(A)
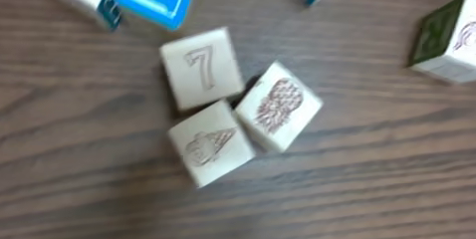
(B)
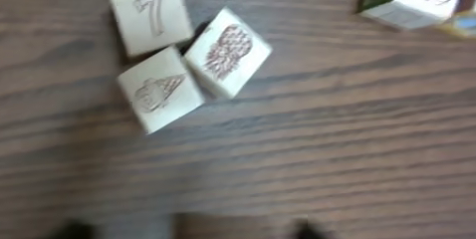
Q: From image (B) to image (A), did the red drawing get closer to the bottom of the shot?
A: yes
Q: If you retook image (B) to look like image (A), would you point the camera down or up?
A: up
